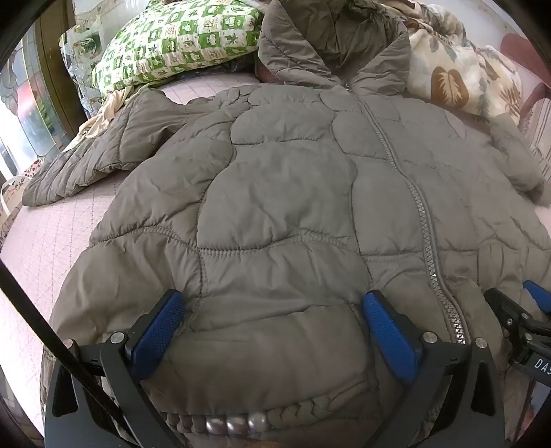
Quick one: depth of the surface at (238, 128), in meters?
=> around 0.181 m
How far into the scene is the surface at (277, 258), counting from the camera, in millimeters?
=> around 106 mm
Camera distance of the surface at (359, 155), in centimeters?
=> around 16.7 cm
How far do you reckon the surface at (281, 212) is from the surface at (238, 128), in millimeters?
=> around 111 mm
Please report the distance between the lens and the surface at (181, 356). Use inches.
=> around 3.0 in
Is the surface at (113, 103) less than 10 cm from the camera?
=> nope
